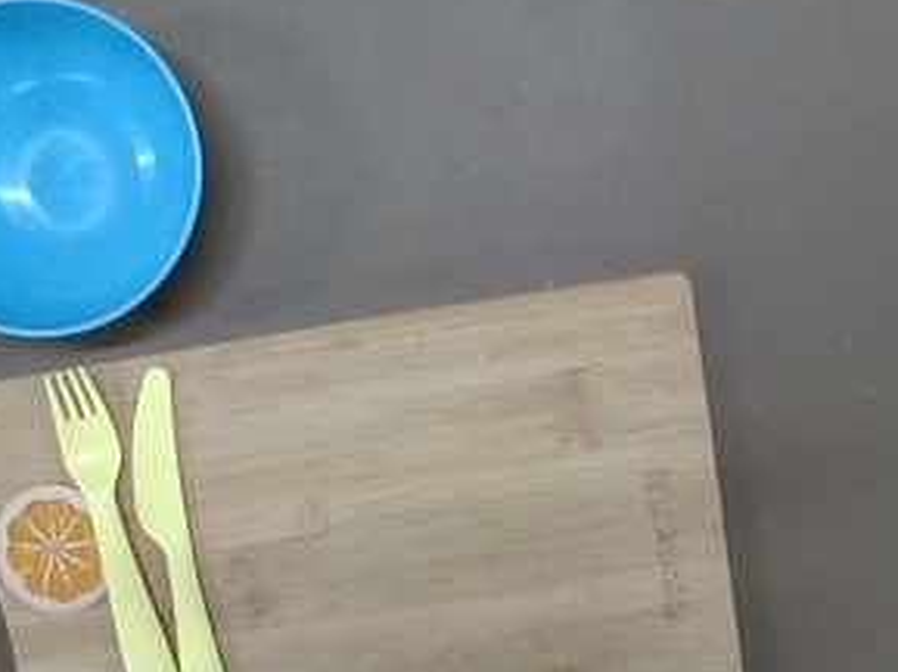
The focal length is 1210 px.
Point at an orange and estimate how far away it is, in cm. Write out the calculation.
Location: (45, 536)
Opposite edges: (33, 490), (58, 612)
Apparent size = sqrt((58 - 33)**2 + (612 - 490)**2) = 125 px
Physical size ~ 5.5 cm
Distance from the camera = focal length * physical size / apparent size = 1210 * 5.5 / 125 = 53.2 cm
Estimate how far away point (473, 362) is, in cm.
52.0
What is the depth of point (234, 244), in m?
0.531
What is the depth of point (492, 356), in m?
0.520
